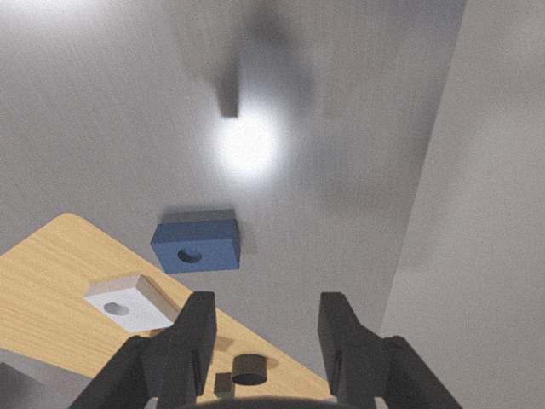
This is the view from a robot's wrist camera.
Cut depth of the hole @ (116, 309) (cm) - 1.0 centimeters
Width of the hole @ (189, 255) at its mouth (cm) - 1.8 centimeters
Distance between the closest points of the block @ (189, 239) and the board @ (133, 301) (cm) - 4.5 centimeters
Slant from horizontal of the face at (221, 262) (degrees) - 0 deg
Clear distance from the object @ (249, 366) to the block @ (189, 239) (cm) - 20.9 centimeters
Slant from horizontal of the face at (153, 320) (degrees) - 0 deg
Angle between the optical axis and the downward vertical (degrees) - 40 deg
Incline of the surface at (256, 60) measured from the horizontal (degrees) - 0 deg
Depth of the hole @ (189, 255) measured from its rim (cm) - 0.6 centimeters
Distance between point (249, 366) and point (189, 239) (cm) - 24.6 centimeters
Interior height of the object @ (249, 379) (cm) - 1.8 centimeters
